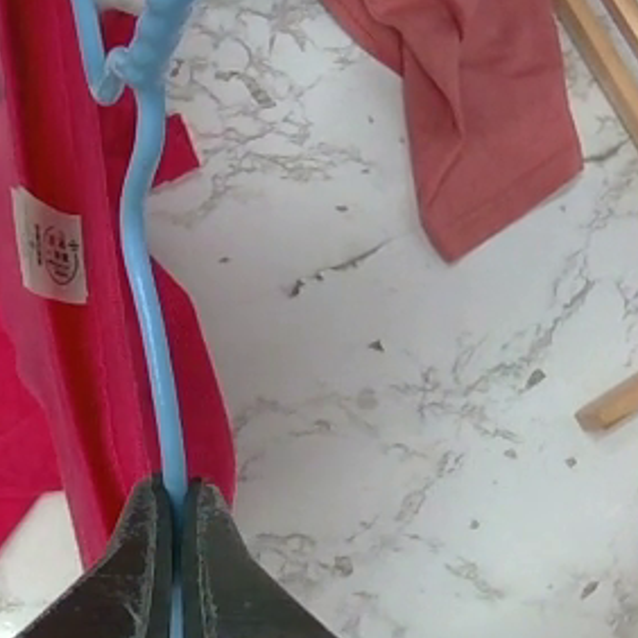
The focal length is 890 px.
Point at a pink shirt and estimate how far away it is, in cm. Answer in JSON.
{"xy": [449, 16], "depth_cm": 51.8}
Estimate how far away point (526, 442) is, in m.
0.529
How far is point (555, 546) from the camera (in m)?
0.524
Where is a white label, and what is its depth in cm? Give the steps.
Pixel: (48, 254)
Endpoints: (44, 203), (57, 299)
Size in pixels = √((57 − 44)² + (299 − 203)²) = 97 px
Physical size ≈ 2.3 cm
Distance from the camera = focal length × physical size / size in pixels = 890 × 2.3 / 97 = 21.1 cm
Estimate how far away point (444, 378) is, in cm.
52.6
